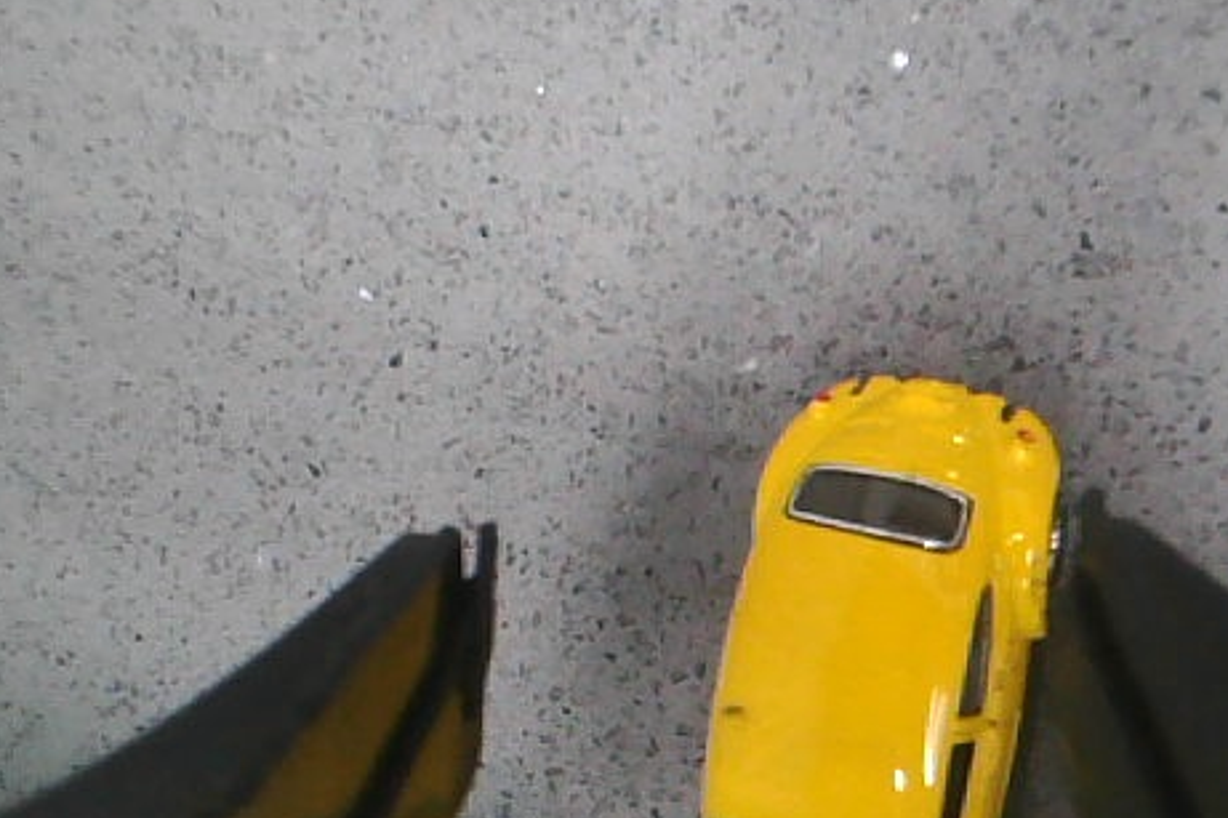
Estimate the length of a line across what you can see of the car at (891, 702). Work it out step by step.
Actual size ~ 4.5 cm
Opposite edges: (718, 678), (1018, 720)
Size in pixels = sqrt((1018 - 718)**2 + (720 - 678)**2) = 303 px
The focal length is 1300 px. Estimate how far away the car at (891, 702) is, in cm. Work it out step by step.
Depth = focal length * actual size / size in pixels = 1300 * 4.5 / 303 = 19.3 cm
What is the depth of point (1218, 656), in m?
0.09
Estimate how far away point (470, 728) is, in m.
0.11
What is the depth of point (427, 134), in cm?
27.3
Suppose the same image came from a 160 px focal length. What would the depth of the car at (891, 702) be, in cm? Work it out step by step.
Depth = focal length * actual size / size in pixels = 160 * 4.5 / 303 = 2.4 cm
